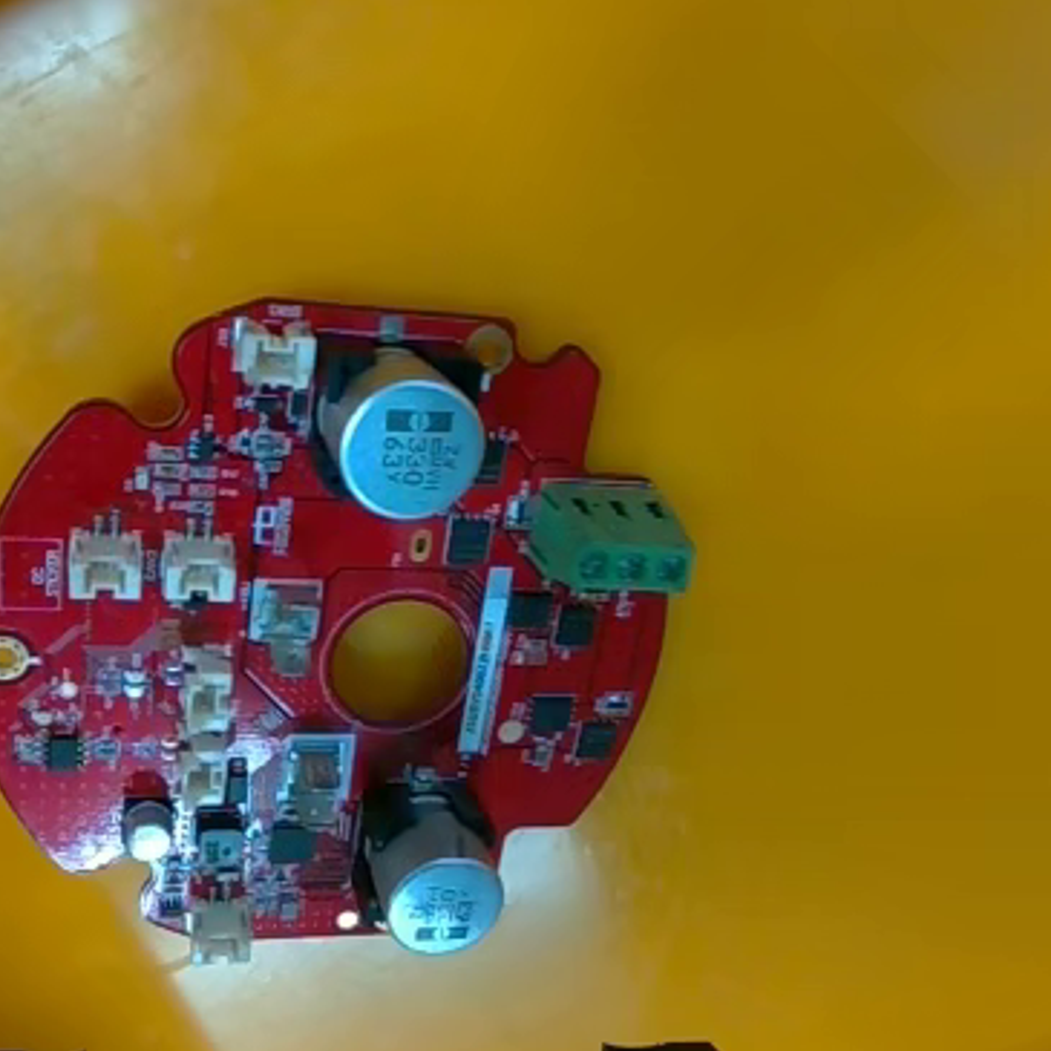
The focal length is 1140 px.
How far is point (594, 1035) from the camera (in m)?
0.187
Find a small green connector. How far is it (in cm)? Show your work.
Pixel: (574, 534)
Edges: (531, 538), (686, 538)
Span in the image = 686 - 531 = 155 px
True span ≈ 1.9 cm
Distance = focal length × true span / span in the image = 1140 × 1.9 / 155 = 14.0 cm
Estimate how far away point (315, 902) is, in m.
0.160
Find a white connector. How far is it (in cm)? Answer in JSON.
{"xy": [182, 565], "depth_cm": 12.9}
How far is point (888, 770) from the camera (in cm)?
16.8
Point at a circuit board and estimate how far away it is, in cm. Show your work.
Pixel: (162, 649)
Edges: (1, 790), (582, 460)
Span in the image = √((582 - 1)² + (790 - 460)²) = 668 px
True span ≈ 8.5 cm
Distance = focal length × true span / span in the image = 1140 × 8.5 / 668 = 14.5 cm
